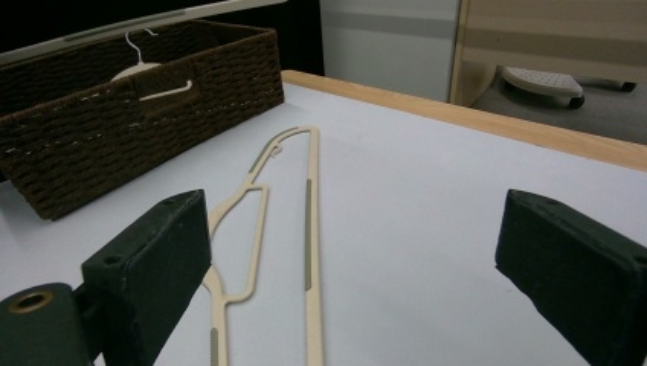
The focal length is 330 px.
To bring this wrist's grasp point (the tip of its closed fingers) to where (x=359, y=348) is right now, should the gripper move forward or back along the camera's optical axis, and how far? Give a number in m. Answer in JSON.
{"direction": "forward", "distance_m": 0.119}

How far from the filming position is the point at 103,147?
1.275 feet

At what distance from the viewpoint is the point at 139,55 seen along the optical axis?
0.602 meters

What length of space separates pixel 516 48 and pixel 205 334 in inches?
57.73

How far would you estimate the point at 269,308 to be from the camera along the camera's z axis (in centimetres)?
26.4

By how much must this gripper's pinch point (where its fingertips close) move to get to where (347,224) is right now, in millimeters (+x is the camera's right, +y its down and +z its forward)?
(16, 32, 215)

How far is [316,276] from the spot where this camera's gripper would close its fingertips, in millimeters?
183

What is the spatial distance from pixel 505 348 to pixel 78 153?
45.2 centimetres

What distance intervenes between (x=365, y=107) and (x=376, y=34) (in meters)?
1.211

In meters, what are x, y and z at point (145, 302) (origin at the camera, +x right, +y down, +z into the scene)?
(-0.036, 0.024, 0.066)

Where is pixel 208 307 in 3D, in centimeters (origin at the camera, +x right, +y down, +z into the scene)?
(-9.3, 10.1, 27.1)

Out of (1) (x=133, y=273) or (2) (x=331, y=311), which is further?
(2) (x=331, y=311)

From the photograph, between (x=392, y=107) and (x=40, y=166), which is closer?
(x=40, y=166)

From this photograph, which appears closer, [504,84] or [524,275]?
[524,275]

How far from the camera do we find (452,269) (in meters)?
0.274

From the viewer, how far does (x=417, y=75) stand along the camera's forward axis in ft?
5.072

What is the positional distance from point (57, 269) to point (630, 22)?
5.014 ft

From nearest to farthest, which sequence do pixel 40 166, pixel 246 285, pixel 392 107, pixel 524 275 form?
pixel 524 275 < pixel 246 285 < pixel 40 166 < pixel 392 107

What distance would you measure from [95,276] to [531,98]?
2048mm

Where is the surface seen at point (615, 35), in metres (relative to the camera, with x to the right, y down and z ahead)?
(0.949, -0.479, 1.065)

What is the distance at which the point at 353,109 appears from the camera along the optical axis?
0.524 m

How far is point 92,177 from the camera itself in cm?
39.1

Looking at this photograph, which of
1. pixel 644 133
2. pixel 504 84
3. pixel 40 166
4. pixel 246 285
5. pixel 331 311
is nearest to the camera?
pixel 331 311

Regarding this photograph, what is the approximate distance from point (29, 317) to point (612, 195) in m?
0.421

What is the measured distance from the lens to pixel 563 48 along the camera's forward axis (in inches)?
46.11

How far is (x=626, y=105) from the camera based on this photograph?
1543 millimetres

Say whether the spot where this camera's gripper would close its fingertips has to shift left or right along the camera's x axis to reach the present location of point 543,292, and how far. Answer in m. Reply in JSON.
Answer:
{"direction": "right", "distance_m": 0.046}
